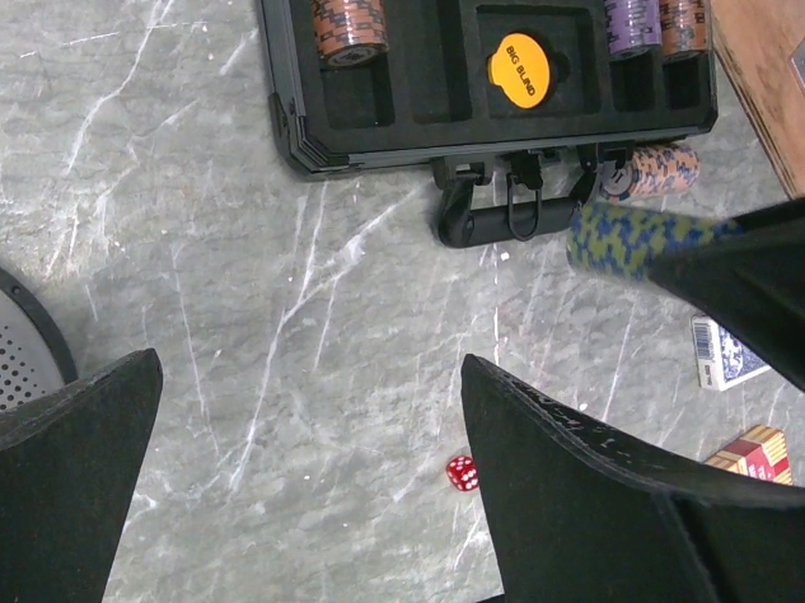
> Teleop here, how wide is the orange button at 519,69 so I can set the jaws?
5 cm.
> Find the depth of the orange button at 519,69.
35 cm.
